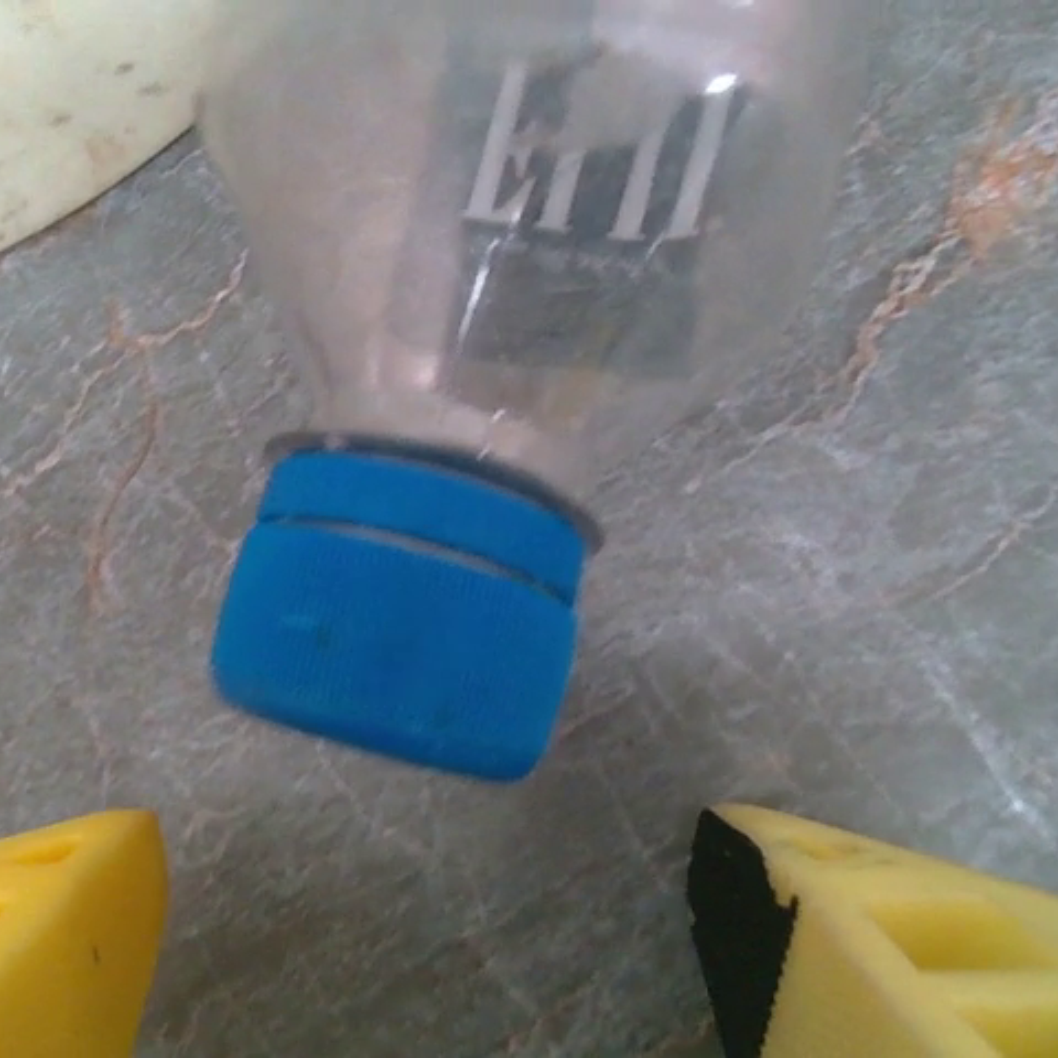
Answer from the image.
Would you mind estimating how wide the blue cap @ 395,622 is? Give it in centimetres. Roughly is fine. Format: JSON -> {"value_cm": 3}
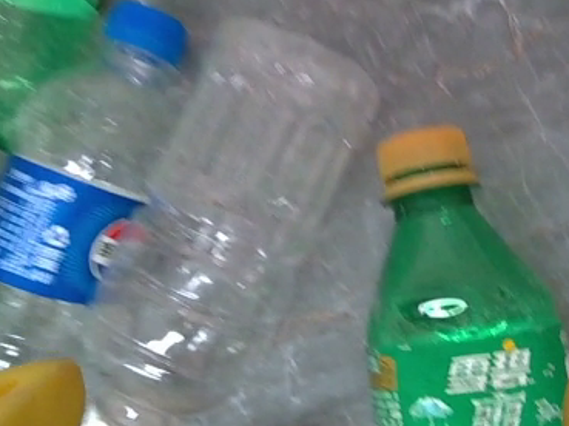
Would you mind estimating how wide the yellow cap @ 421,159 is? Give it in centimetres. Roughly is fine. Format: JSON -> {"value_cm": 2}
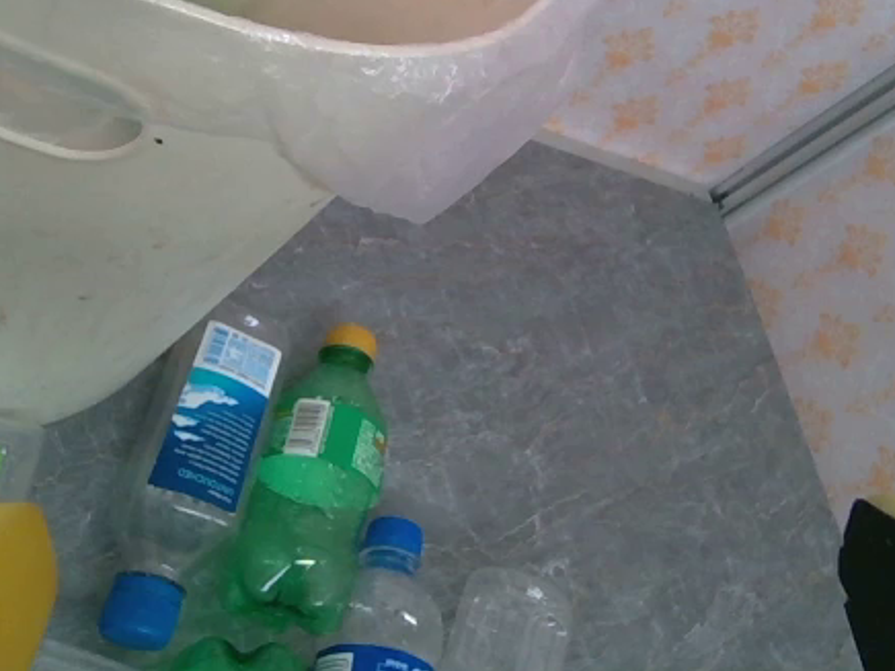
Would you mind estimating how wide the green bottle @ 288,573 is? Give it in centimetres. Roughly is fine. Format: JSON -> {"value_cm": 6}
